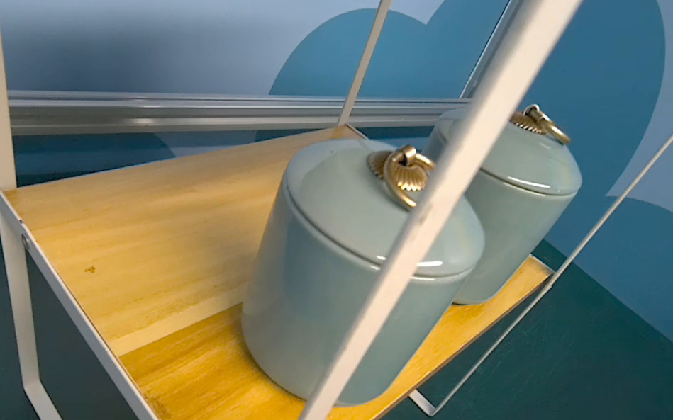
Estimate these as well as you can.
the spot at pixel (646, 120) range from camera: 30.1 inches.
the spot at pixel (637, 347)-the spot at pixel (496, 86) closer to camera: The spot at pixel (496, 86).
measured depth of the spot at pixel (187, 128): 20.7 inches.
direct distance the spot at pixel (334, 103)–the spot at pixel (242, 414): 21.2 inches.
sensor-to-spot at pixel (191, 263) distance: 9.0 inches.
